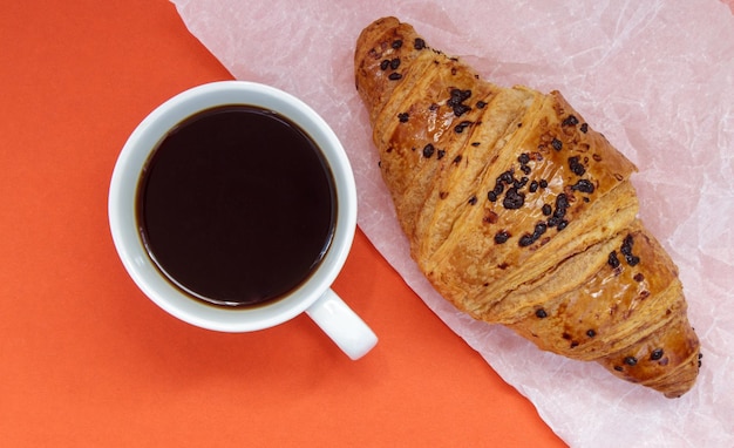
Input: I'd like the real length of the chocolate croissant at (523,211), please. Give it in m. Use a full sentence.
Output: A ruler laid along the chocolate croissant at (523,211) would read about 0.162 meters.
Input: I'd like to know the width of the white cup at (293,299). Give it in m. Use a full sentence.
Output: Measured across, the white cup at (293,299) comes to 0.085 meters.
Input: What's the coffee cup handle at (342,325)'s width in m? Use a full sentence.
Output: The real width of the coffee cup handle at (342,325) is roughly 0.012 meters.
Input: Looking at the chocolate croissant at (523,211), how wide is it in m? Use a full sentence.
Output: To fit around the chocolate croissant at (523,211), the fingers should spread 0.076 meters.
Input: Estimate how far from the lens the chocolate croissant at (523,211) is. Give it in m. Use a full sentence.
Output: The distance from the camera to the chocolate croissant at (523,211) is 0.359 meters.
